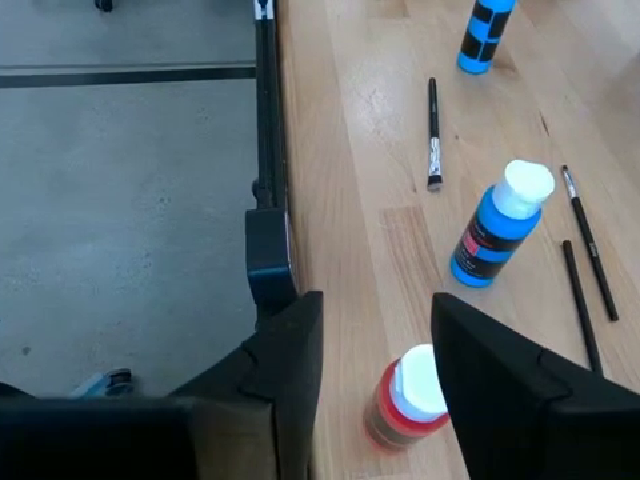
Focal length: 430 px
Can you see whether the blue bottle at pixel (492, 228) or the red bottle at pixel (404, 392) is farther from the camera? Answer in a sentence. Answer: The blue bottle is the more distant one.
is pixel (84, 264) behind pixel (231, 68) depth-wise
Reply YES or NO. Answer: NO
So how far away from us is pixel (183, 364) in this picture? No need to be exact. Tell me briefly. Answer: Around 112 centimetres.
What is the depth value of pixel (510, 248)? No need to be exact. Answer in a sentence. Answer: Pixel (510, 248) sits about 25 centimetres away.
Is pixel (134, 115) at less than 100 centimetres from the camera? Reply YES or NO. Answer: NO
